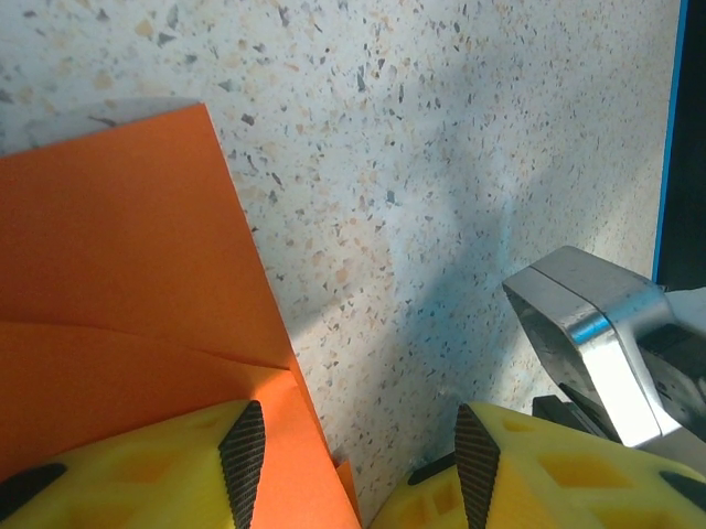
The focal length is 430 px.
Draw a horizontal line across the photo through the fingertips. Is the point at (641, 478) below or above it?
below
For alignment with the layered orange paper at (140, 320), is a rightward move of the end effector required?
no
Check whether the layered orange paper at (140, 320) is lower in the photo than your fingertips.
no
